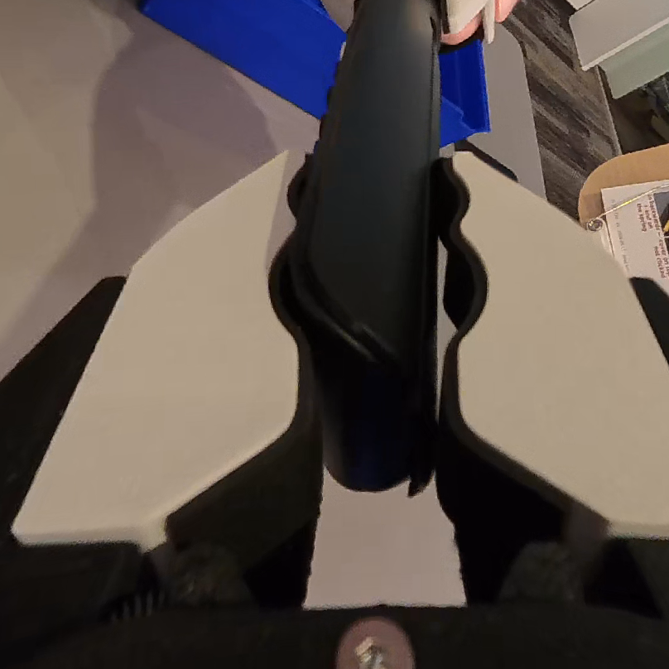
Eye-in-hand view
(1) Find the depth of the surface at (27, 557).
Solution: 6.9 cm.
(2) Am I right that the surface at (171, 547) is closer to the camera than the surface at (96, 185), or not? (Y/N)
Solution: Y.
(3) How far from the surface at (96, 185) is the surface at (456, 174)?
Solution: 33.4 cm.
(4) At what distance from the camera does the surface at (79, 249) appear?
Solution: 38.4 cm.
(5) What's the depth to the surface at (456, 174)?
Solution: 11.4 cm.
